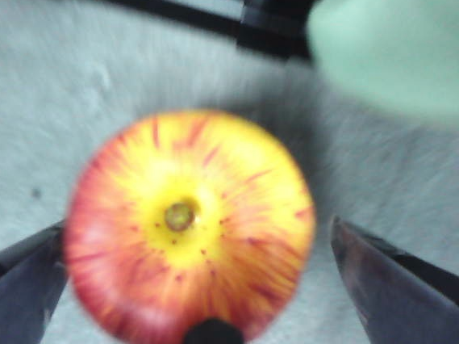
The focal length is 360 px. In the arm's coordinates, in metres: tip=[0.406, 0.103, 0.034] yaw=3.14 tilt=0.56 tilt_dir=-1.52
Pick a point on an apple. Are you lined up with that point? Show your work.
Apple: pixel (189, 222)
Where the gripper would land: (206, 225)
Error right in the picture ≈ -0.004 m
Error up in the picture ≈ 0.001 m
Picture right, in the arm's axes = (cos(yaw), sin(yaw)) = (cos(3.14), sin(3.14)) = (-1.000, 0.002)
Picture up, in the arm's axes = (-sin(yaw), cos(yaw)) = (-0.002, -1.000)
Move = error right × picture right + error up × picture up = -0.004 × (-1.000, 0.002) + 0.001 × (-0.002, -1.000) = (0.004, -0.001) m
Target = tip + move = (0.406, 0.103) + (0.004, -0.001) = (0.410, 0.102) m
Length of the move = √(0.004² + (-0.001)²) = 0.004 m
Lined up (within 0.02 m)? 0.004 < 0.02, so yes
